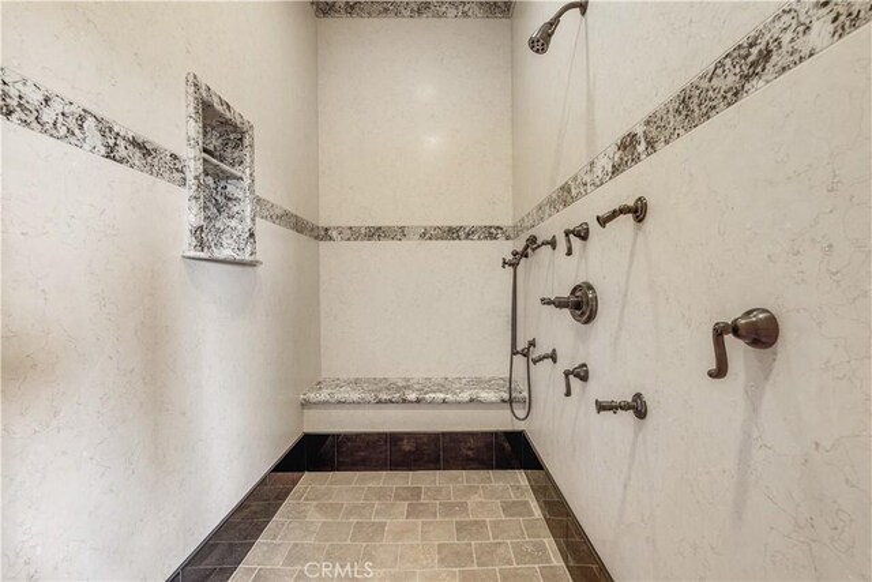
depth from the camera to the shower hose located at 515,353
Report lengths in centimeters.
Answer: Approx. 202.3 cm.
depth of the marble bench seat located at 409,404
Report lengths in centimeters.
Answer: Approx. 218.7 cm.
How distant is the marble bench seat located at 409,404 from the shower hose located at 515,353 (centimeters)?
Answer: Approx. 58.4 cm.
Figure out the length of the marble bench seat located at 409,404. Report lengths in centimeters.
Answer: Approx. 108.5 cm.
